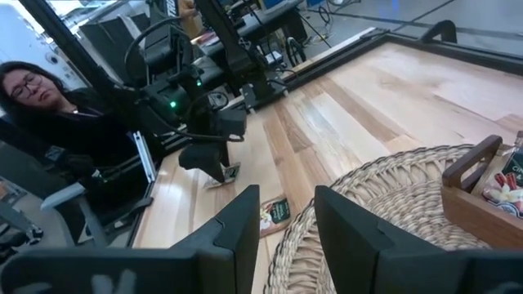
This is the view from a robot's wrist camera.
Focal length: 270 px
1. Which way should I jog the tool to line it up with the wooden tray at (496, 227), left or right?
Right
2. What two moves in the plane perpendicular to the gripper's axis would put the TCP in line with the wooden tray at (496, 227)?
7.4 in right; 3.3 in down
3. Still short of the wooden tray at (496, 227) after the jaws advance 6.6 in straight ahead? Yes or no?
No
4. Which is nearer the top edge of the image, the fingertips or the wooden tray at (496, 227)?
The fingertips
